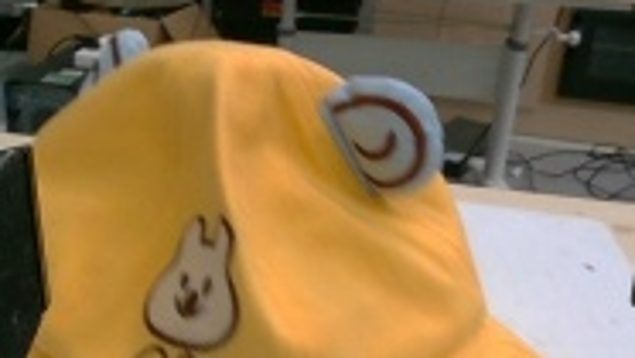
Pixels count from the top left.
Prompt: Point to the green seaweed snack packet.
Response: Not in the image

Prompt: distance camera the spot at column 561, row 83
Measure in centimetres.
Response: 261.9 cm

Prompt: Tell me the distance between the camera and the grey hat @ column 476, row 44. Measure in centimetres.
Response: Not in this picture

Prompt: Does this frame include the hat? True or false?
Response: True

